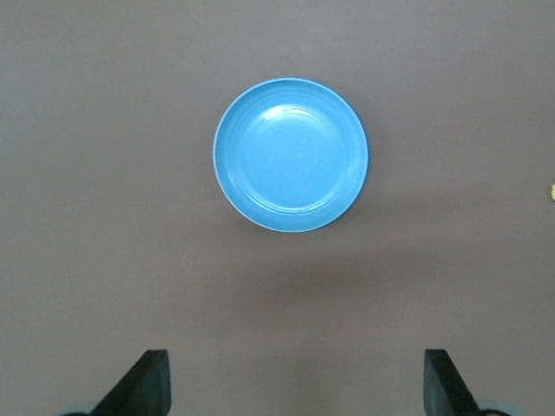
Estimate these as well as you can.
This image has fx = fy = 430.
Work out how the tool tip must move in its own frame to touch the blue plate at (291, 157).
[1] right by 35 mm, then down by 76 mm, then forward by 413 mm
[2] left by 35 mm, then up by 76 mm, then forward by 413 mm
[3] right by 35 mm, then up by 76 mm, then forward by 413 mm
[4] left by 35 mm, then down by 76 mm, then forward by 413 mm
2

